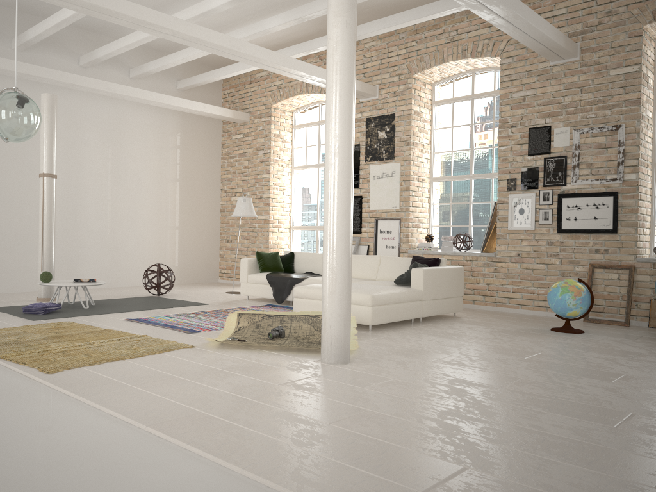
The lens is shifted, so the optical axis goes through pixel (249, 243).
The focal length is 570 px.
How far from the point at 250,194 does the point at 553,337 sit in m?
7.19

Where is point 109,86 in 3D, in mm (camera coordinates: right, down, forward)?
(-2421, -2701, 9871)

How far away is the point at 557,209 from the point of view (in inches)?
307

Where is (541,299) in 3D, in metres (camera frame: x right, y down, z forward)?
(4.06, 0.78, 7.93)

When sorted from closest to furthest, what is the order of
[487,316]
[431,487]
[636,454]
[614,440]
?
[431,487] → [636,454] → [614,440] → [487,316]

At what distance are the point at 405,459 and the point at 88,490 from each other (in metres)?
1.41

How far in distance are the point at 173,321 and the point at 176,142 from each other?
240 inches

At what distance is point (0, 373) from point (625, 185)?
7439 millimetres

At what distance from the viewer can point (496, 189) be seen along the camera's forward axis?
9.08 meters

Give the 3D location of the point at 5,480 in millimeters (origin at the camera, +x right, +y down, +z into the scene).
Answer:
(-1015, 987, 2378)

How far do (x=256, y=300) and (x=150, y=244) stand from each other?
11.0 feet

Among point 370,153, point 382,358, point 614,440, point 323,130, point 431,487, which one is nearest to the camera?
point 431,487

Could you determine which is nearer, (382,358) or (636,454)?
(636,454)

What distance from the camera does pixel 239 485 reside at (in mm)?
2363

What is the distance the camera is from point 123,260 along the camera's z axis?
1116 centimetres

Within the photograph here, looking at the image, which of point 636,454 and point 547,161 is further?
point 547,161

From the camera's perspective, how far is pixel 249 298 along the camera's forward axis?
31.3 feet

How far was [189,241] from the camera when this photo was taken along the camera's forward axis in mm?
12293

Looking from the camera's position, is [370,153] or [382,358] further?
[370,153]

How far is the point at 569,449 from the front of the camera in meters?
2.79

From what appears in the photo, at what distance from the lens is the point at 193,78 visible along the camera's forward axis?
11571 mm

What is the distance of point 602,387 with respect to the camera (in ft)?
13.1

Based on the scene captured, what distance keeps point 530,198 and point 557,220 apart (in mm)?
469
